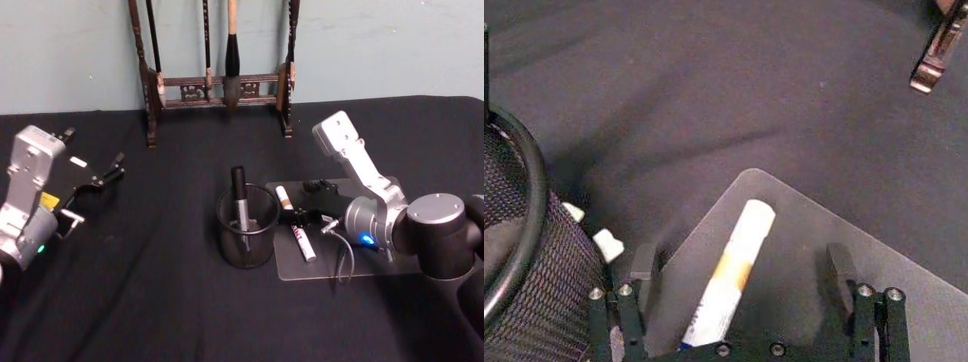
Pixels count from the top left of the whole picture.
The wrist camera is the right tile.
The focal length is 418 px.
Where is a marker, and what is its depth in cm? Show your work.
Position in the image: (727, 272)
Endpoints: (715, 269), (746, 283)
Size in pixels = √((746 - 715)² + (283 - 269)²) = 34 px
True size ≈ 1.5 cm
Depth = focal length · true size / size in pixels = 418 · 1.5 / 34 = 18.4 cm
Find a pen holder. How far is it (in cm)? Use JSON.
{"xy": [527, 220], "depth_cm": 10.9}
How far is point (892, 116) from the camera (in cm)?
25.2
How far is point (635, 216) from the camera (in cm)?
21.1
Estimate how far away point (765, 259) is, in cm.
19.9
